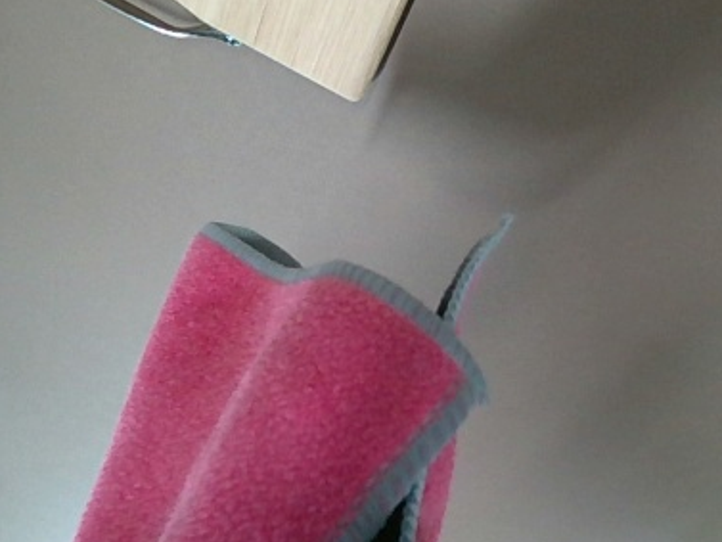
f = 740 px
Query: Which of the two, pixel x=495, y=182 or the cloth at x=257, y=506, is further from the camera?
Result: Pixel x=495, y=182
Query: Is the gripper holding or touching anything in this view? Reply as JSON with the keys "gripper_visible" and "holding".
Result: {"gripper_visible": false, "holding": null}
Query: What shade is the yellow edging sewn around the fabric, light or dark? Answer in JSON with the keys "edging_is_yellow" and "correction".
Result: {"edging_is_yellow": false, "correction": "The edging around the fabric is grey, not yellow."}
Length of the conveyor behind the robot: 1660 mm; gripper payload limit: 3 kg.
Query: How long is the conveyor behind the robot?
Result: The conveyor behind the robot is 1660 mm long.
Query: Measure the cloth at x=257, y=506 to pixel x=175, y=514, straight line. (in mm)
Result: About 21 millimeters
Query: How far does pixel x=226, y=156 lie from the point of view of this shot? (in mm)
Result: About 419 millimeters
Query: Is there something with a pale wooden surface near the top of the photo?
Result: Yes, there is.
